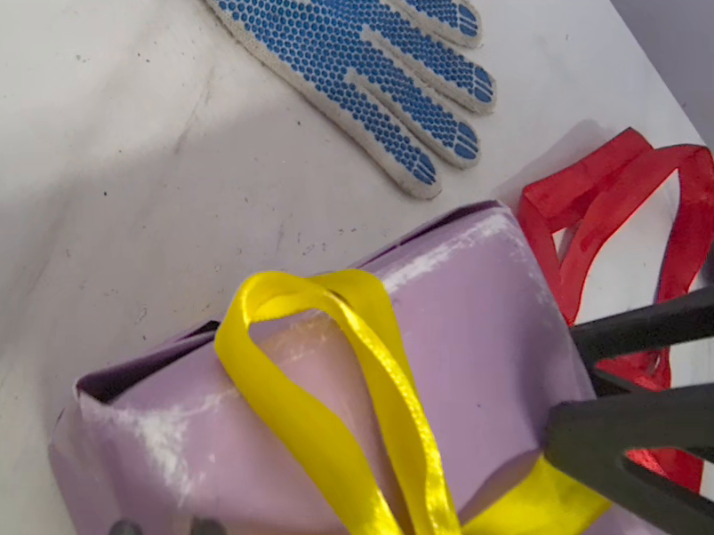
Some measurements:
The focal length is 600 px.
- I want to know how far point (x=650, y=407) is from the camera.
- roughly 6.7 in
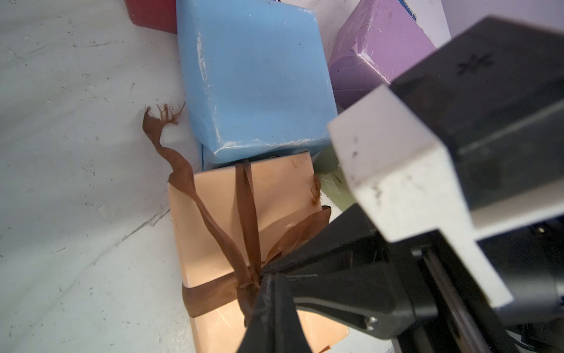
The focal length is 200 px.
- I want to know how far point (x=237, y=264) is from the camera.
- roughly 5.8 in
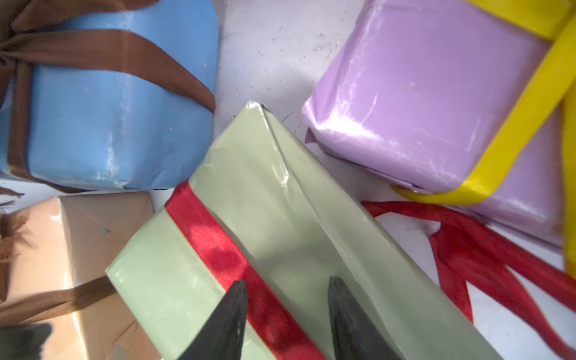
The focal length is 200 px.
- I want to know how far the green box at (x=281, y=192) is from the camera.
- roughly 3.8 in
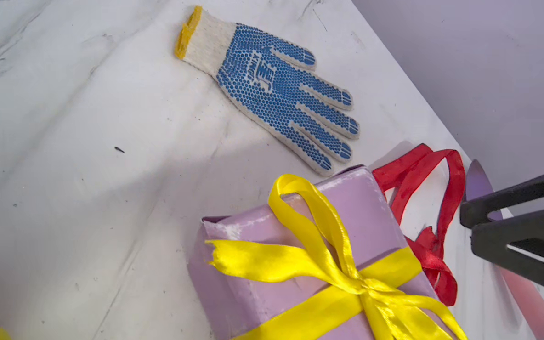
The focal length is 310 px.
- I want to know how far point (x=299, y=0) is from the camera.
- roughly 17.7 in
